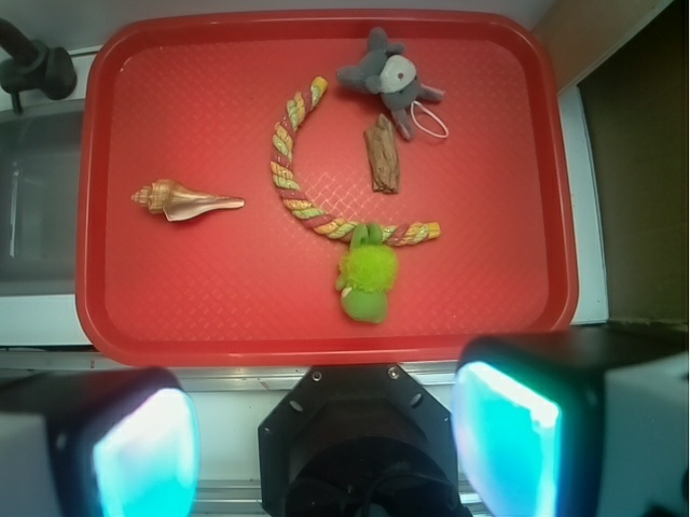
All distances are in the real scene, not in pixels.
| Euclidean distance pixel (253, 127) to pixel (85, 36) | 0.19 metres |
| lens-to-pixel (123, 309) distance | 0.29 metres |
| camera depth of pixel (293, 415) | 0.25 metres |
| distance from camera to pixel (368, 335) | 0.29 metres |
